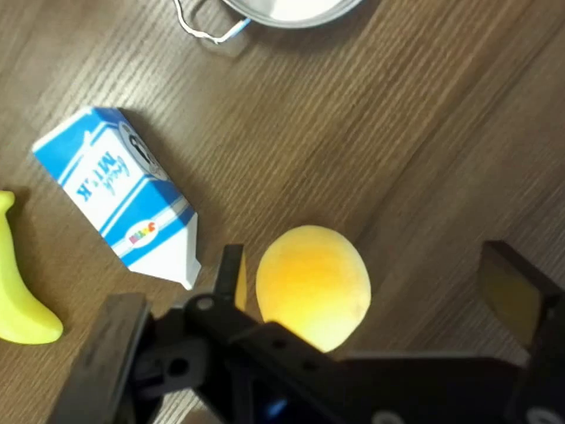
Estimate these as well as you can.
- Determine whether the point at x=538, y=121 is located at a distance greater than 60 centimetres from the camera.
- No.
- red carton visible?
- No.
- What's the range from the camera to the point at x=262, y=65 (cm)?
- 24.3 centimetres.
- What is the depth value of the blue-and-white milk carton (cm)? If something is missing from the image, reply "None".
- 21.6 centimetres.
